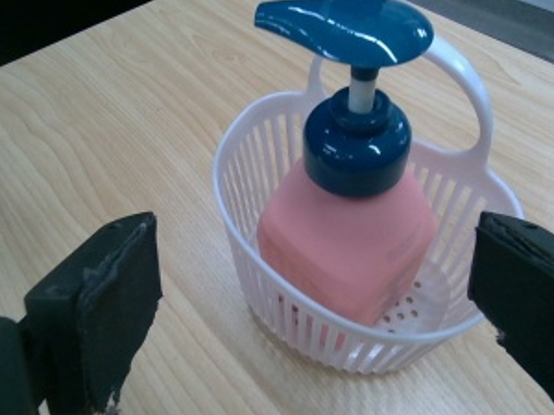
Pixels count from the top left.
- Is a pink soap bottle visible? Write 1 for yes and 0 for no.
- 1
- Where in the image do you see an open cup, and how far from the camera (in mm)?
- not visible
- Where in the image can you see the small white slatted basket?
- (259, 266)
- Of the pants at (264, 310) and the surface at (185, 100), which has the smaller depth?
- not in view
